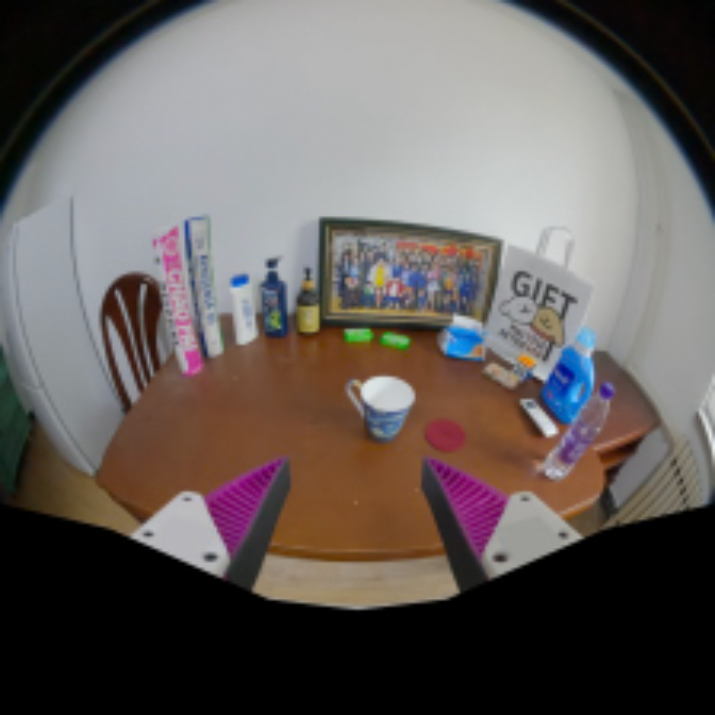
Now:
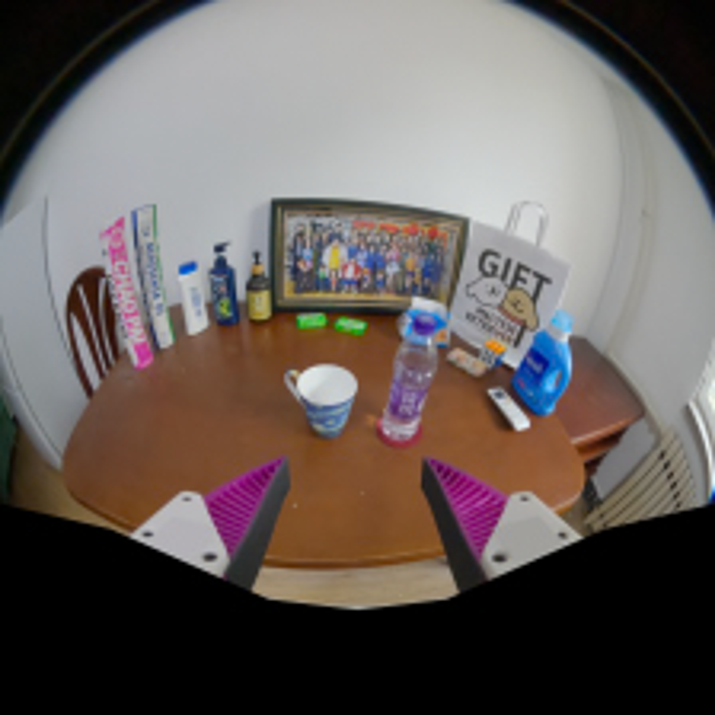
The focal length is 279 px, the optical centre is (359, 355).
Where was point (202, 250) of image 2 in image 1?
[254, 264]
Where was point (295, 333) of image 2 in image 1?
[342, 346]
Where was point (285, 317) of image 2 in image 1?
[333, 331]
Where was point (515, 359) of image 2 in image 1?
[544, 372]
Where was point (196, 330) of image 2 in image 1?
[246, 340]
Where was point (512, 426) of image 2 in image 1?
[542, 432]
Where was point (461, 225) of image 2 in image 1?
[495, 246]
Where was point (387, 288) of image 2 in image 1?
[428, 306]
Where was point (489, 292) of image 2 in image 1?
[522, 310]
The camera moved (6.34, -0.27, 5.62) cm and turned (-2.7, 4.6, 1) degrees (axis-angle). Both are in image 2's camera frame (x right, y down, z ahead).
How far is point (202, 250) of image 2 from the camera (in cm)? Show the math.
In image 1: (254, 264)
Lens distortion: too large to triangulate
Depth ≈ 75.2 cm
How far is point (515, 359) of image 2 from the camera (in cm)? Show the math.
In image 1: (544, 372)
Lens distortion: too large to triangulate
Depth ≈ 68.6 cm
